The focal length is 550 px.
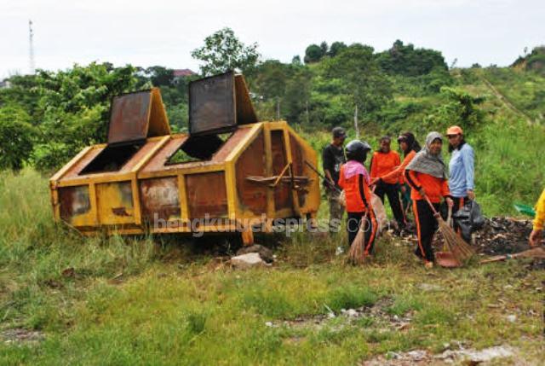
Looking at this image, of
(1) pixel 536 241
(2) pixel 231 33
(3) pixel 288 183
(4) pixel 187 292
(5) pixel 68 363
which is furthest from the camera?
(2) pixel 231 33

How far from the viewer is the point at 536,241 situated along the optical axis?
4.41m

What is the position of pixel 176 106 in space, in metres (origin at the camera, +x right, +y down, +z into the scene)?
(-5.65, -4.52, 32.69)

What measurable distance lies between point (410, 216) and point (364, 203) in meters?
3.10

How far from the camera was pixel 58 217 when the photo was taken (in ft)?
26.4

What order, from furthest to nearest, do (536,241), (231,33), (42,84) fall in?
(231,33) > (42,84) > (536,241)

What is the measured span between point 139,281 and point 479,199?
786cm

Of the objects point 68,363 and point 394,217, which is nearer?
point 68,363

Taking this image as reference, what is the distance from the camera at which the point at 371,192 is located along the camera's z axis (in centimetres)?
730

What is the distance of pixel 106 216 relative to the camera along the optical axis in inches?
301

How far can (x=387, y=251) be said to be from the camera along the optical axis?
6602mm

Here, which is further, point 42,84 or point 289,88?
point 289,88

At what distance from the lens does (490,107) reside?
32094mm

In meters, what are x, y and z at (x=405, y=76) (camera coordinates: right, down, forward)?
(11.61, -9.27, 48.25)

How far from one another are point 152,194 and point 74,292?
6.28 ft

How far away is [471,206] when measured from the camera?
261 inches

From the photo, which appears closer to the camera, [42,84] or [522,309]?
[522,309]

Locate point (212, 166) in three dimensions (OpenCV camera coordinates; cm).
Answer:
(-72, -19, 666)

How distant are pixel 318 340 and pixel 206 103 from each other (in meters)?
4.56

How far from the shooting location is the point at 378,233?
23.0ft

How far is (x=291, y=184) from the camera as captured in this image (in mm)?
7559

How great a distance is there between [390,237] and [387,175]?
908mm

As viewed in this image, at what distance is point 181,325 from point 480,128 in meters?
13.5
